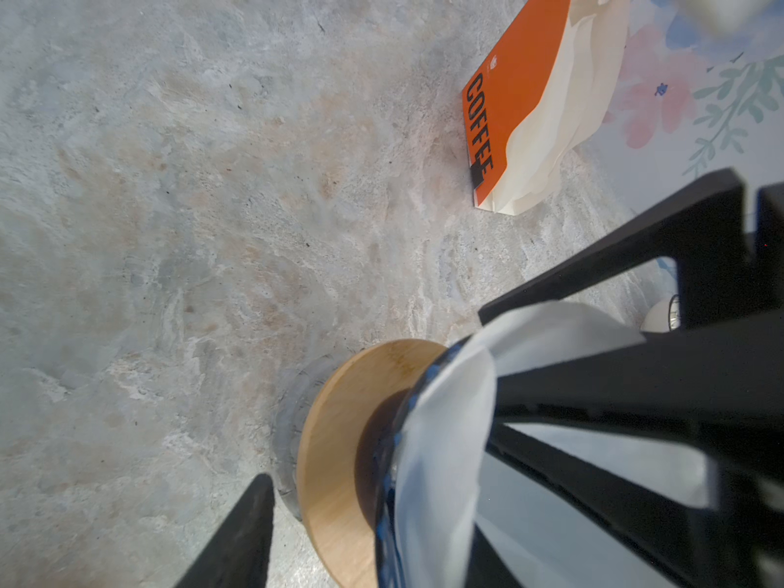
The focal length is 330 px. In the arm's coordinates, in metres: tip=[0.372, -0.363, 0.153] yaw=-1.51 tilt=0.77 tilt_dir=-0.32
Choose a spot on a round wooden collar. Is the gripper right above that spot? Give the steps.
Round wooden collar: at (345, 447)
Going straight down, the gripper lands at: (316, 465)
Gap right in the picture ≈ 0.011 m
Gap up in the picture ≈ 0.005 m
Picture right, in the arm's axes = (cos(yaw), sin(yaw)) = (cos(-1.51), sin(-1.51)) = (0.061, -0.998)
Picture up, in the arm's axes = (-sin(yaw), cos(yaw)) = (0.998, 0.061)
Move = gap right × picture right + gap up × picture up = 0.011 × (0.061, -0.998) + 0.005 × (0.998, 0.061) = (0.006, -0.011) m
Goal = tip + move = (0.372, -0.363) + (0.006, -0.011) = (0.378, -0.374) m
Distance to move = √(0.006² + (-0.011)²) = 0.013 m
Lined up (within 0.02 m)? 0.013 < 0.02, so yes
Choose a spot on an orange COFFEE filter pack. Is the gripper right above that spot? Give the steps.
Orange COFFEE filter pack: at (497, 116)
Going straight down, the gripper lands at: (316, 465)
Gap right in the picture ≈ 0.179 m
Gap up in the picture ≈ 0.248 m
Picture right, in the arm's axes = (cos(yaw), sin(yaw)) = (cos(-1.51), sin(-1.51)) = (0.061, -0.998)
Picture up, in the arm's axes = (-sin(yaw), cos(yaw)) = (0.998, 0.061)
Move = gap right × picture right + gap up × picture up = 0.179 × (0.061, -0.998) + 0.248 × (0.998, 0.061) = (0.258, -0.164) m
Goal = tip + move = (0.372, -0.363) + (0.258, -0.164) = (0.630, -0.527) m
Distance to move = √(0.258² + (-0.164)²) = 0.306 m
Lined up (within 0.02 m)? 0.306 ≥ 0.02, so no
